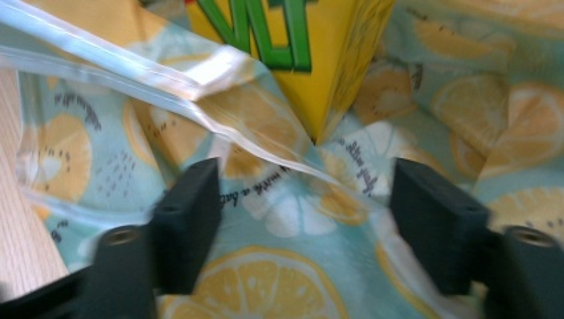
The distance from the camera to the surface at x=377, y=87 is 15.2 centimetres.
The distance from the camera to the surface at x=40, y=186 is 13.0 centimetres.
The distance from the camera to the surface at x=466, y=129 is 13.3 centimetres.
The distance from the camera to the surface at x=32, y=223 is 12.5 centimetres.
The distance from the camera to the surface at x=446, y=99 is 14.0 centimetres.
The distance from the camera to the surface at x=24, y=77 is 14.8 centimetres.
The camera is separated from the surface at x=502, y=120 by 13.1 centimetres.
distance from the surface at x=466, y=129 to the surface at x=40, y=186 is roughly 19.7 centimetres
